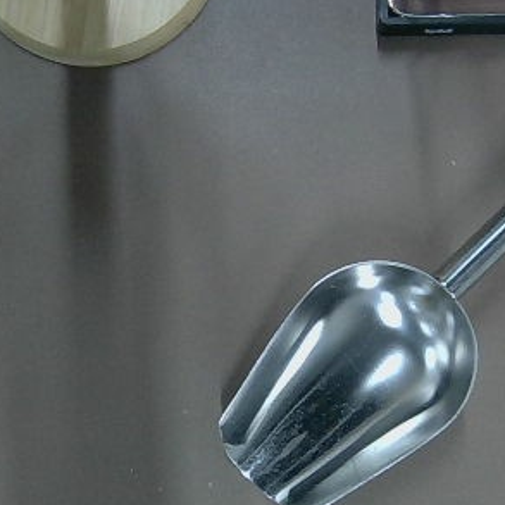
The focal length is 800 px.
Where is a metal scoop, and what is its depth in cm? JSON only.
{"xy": [352, 388], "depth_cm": 41.8}
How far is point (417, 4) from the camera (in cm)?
44.3
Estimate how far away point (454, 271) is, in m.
0.401
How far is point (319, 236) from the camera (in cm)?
44.4
